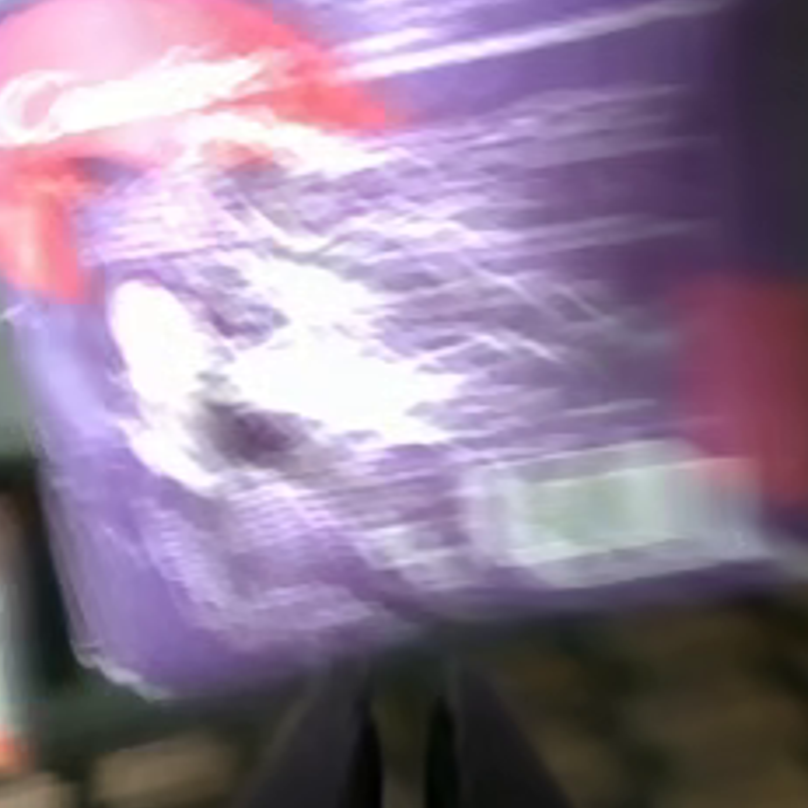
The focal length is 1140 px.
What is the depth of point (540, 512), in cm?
18.1
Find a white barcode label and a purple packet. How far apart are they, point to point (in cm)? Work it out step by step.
White barcode label: pixel (613, 512), depth ~ 18.2 cm
Purple packet: pixel (372, 113), depth ~ 16.2 cm
Offset in the image plane ~ 7.1 cm
Depth offset = 18.2 - 16.2 = 2.0 cm
Distance = sqrt(offset in the image plane**2 + depth offset**2) = sqrt(7.1**2 + 2.0**2) = 7.4 cm
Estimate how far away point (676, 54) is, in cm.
16.3
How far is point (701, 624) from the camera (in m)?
0.223
